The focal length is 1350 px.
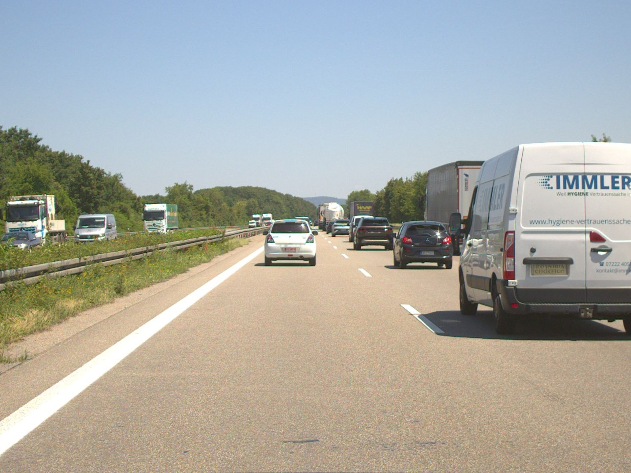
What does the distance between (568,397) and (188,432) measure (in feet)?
11.7

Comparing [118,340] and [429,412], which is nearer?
[429,412]

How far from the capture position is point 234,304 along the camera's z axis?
888 inches

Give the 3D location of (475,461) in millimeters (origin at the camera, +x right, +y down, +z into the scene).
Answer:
(976, 1372, 8283)

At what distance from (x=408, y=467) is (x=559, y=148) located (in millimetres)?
8403

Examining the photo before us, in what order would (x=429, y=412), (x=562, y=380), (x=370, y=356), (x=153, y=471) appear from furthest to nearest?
(x=370, y=356)
(x=562, y=380)
(x=429, y=412)
(x=153, y=471)

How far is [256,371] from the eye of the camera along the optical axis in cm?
1308

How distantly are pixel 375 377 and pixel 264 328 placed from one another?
5376 millimetres

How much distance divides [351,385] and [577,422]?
2709 mm

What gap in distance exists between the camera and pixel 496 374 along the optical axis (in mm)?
12916

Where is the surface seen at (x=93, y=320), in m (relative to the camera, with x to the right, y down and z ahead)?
(-3.20, 1.20, 19.43)

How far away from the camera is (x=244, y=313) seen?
2046 centimetres

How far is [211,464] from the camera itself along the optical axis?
8209mm

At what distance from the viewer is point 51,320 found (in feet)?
60.7

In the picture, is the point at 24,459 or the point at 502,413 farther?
the point at 502,413

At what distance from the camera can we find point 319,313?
2058 cm

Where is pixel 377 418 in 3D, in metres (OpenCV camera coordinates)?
(0.46, 1.34, 10.03)

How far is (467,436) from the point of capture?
30.3 ft

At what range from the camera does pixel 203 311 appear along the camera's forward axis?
21.2 m

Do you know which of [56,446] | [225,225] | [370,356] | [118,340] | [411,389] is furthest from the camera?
[225,225]

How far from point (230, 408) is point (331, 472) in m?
2.74

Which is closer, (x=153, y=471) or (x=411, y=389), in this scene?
(x=153, y=471)

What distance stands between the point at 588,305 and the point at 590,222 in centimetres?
96
